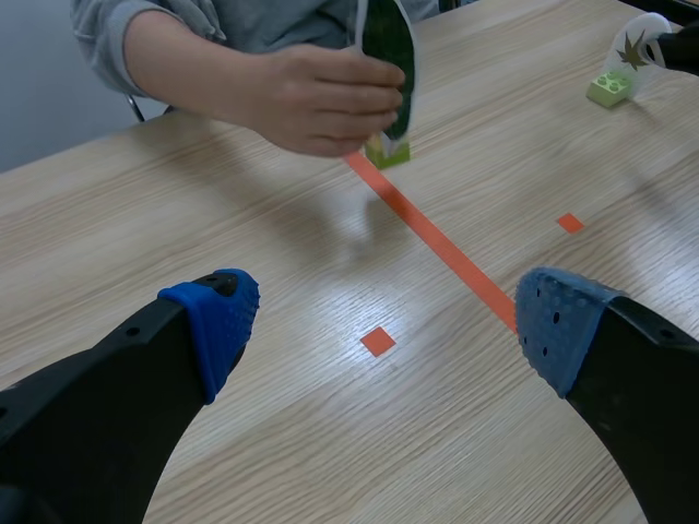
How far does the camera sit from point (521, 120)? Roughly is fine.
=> 47 centimetres.
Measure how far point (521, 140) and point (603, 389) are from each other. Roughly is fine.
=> 42 centimetres.
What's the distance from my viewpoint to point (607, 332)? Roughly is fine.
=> 9 centimetres.
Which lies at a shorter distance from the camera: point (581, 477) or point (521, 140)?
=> Point (581, 477).
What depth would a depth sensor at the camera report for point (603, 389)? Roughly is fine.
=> 9 centimetres.
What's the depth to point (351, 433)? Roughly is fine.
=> 29 centimetres.
